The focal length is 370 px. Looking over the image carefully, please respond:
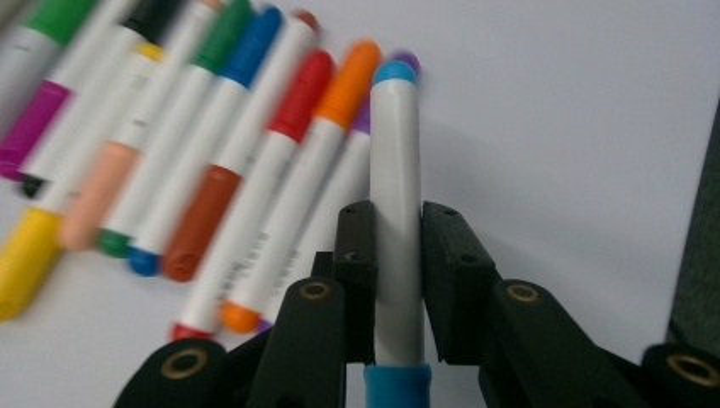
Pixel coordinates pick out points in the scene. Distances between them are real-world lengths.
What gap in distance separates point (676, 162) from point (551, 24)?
86 millimetres

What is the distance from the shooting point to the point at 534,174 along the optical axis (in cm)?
15.8

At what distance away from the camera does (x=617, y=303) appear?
139 mm

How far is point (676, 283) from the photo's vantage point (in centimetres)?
14.1

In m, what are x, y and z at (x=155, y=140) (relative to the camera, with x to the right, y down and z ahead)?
(-0.089, -0.028, 0.161)

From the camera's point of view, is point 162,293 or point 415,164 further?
point 162,293

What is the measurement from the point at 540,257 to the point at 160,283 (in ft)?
0.513

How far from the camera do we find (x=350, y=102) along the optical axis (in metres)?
0.161

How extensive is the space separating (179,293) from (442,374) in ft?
0.357

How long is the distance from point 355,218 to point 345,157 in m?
0.067

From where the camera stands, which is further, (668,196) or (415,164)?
(668,196)

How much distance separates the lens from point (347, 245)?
0.079 metres

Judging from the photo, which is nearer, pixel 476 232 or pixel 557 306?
pixel 557 306

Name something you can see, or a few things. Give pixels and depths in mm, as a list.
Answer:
- light-blue marker [396,204]: 95 mm

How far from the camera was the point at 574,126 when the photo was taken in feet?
0.537

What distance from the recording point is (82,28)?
19.8 cm

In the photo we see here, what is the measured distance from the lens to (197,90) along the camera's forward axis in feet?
0.551

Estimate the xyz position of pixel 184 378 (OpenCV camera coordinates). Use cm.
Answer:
(-2.5, 2.4, 5.1)
